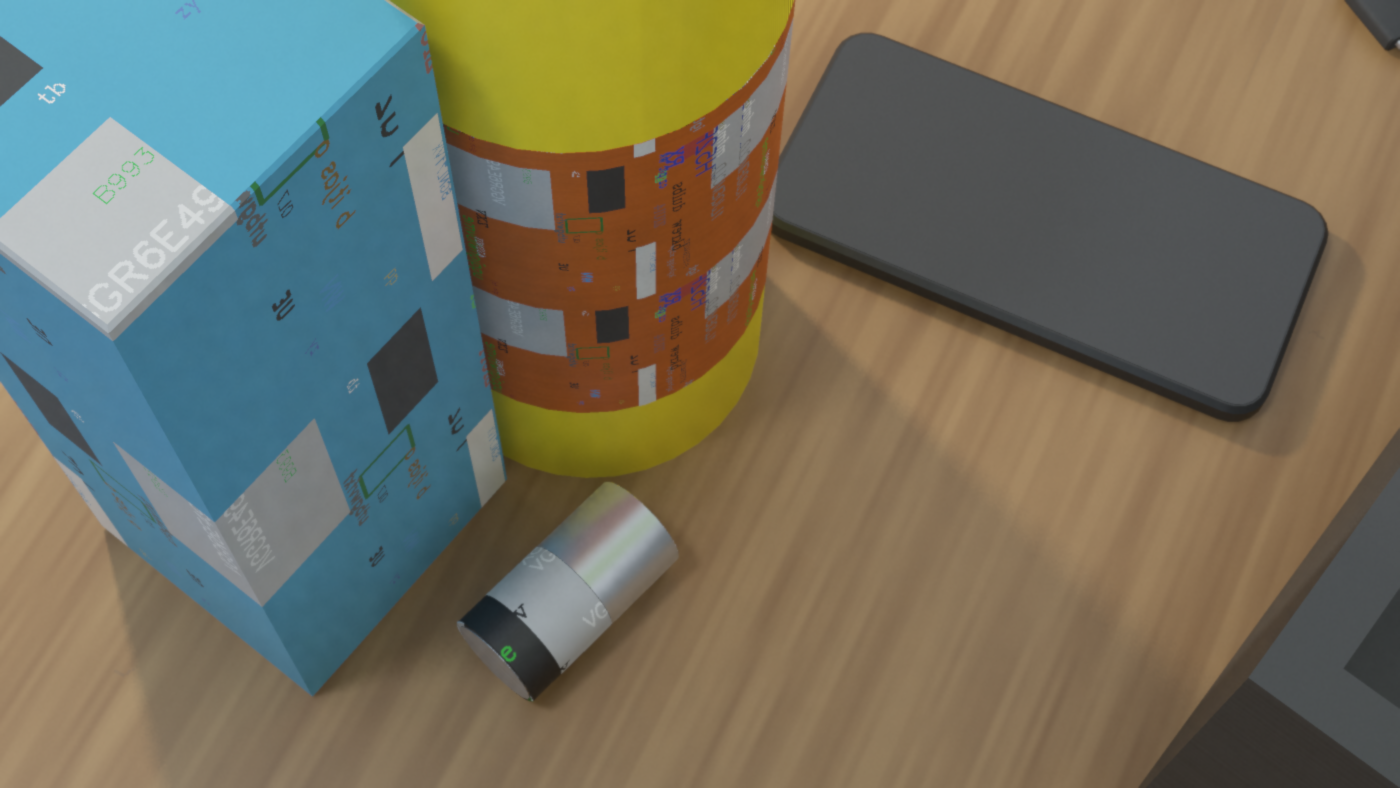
1. Is the battery at pixel (x=568, y=590) nearer the camera than point (x=1379, y=498), or is it the reverse? Format: JSON
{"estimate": "point (x=1379, y=498)"}
2. What distance separates the box at pixel (x=245, y=301) from the camera, in centimetres? Round it. Format: JSON
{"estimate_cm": 33}
3. Would you say the phone at pixel (x=1049, y=225) is behind point (x=233, y=74), depth-wise, from the camera's view? Format: JSON
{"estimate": true}
4. How far does point (x=454, y=15) lie from the point of view of this shot, in centimetres? Round it. Format: JSON
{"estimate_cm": 33}
5. Which is nearest the camera out of point (x=1256, y=187) and point (x=493, y=264)? Format: JSON
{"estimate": "point (x=493, y=264)"}
6. How far from the camera would you say point (x=1201, y=227) is, in centimetres? Round it. Format: JSON
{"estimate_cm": 53}
7. How far is point (x=196, y=557) from me, looking through this camera, in centimetres? Round it. Format: JSON
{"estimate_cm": 42}
8. what is distance between point (x=233, y=74) and point (x=1379, y=498)
(in centimetres) Round it. Format: JSON
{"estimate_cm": 22}
